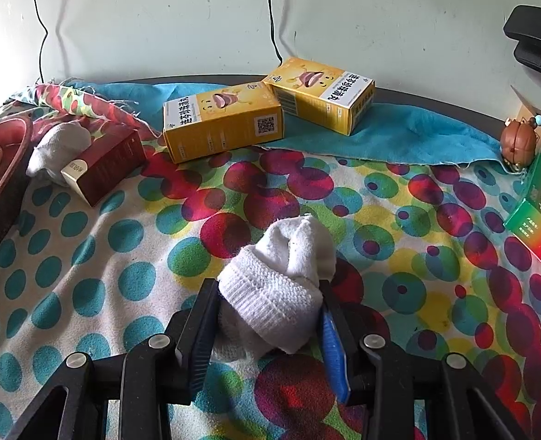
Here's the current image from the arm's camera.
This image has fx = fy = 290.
Input: distance camera the point at x=322, y=315
Output: It's roughly 9.8 cm from the lens.
Input: What's the depth to the point at x=305, y=191?
Output: 18.1 cm.
Input: Could you tell me how far apart the point at x=246, y=414 and the point at x=192, y=288 really are?
Output: roughly 6.8 cm
Input: is the camera less than 10 cm away from the point at x=393, y=354
(Y/N)
Output: Y
Input: between the point at x=192, y=288 and the point at x=177, y=338 which is further from camera
Output: The point at x=192, y=288 is the more distant one.
Input: Give the depth of the point at x=246, y=414 relative to the camera.
Output: The point at x=246, y=414 sits about 9.9 cm away.
Input: From the camera, how far is the point at x=131, y=48?
Output: That's 30.9 cm.
